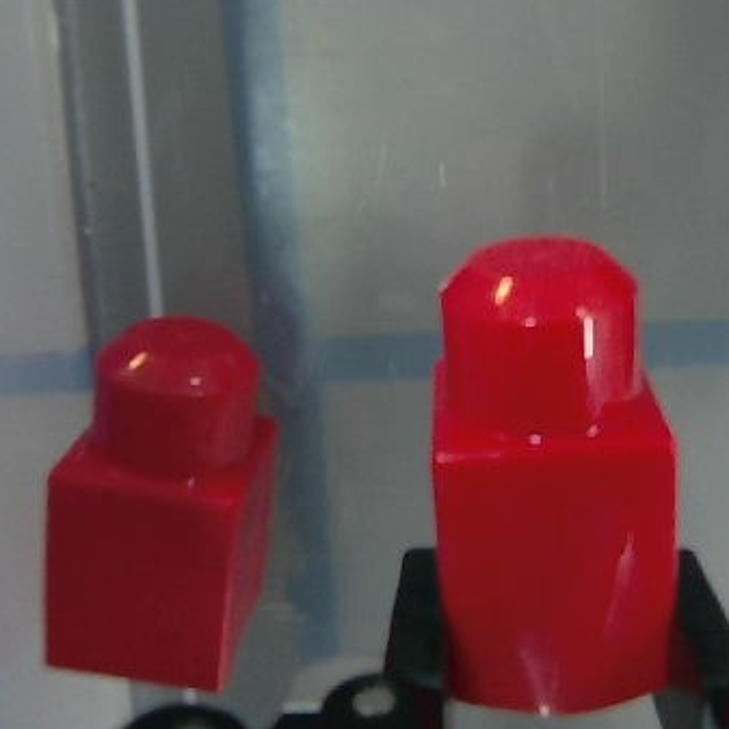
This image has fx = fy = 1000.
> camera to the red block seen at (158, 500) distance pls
Looks like 0.157 meters.
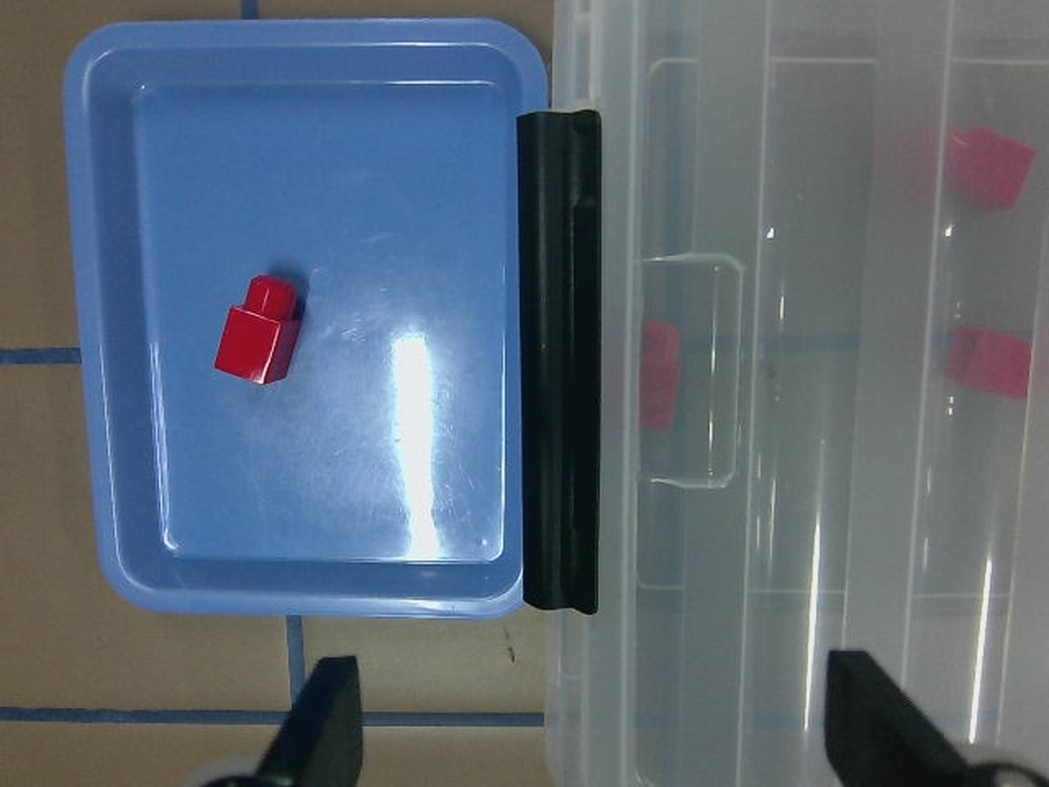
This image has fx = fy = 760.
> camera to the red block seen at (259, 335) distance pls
Looks like 0.419 meters.
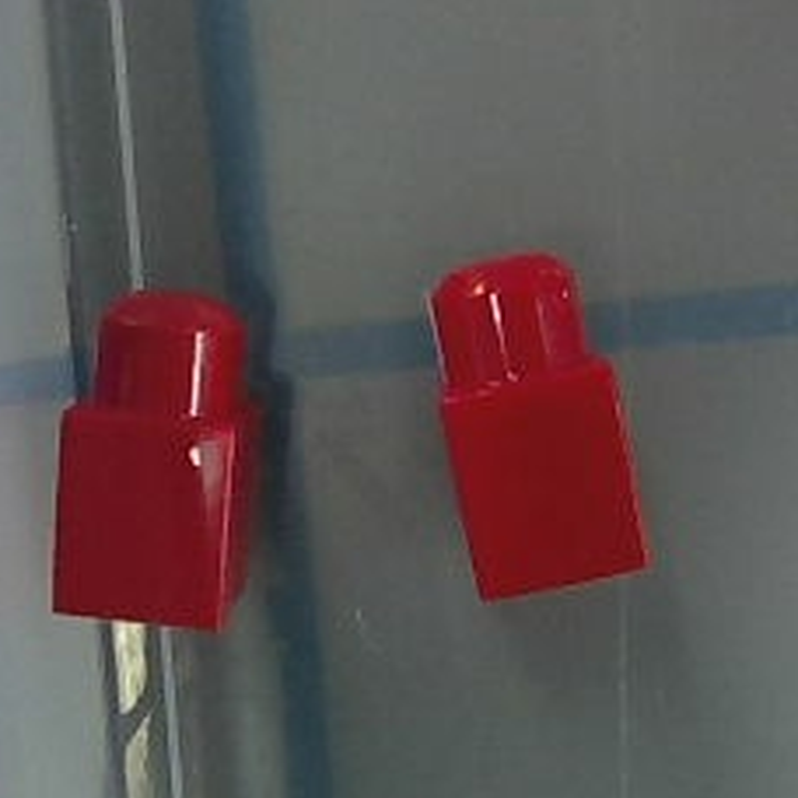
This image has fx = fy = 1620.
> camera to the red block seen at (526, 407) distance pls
Looks like 0.276 meters.
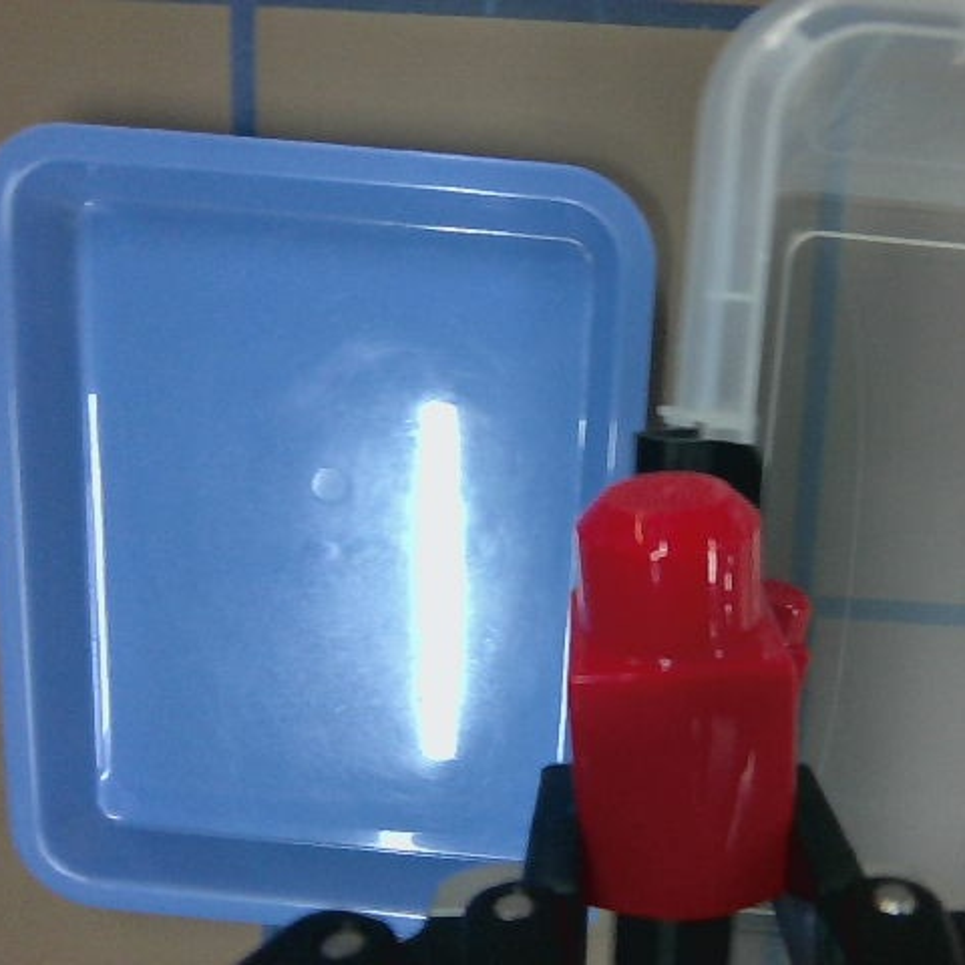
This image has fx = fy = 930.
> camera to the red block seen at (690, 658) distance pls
Looks like 0.135 meters.
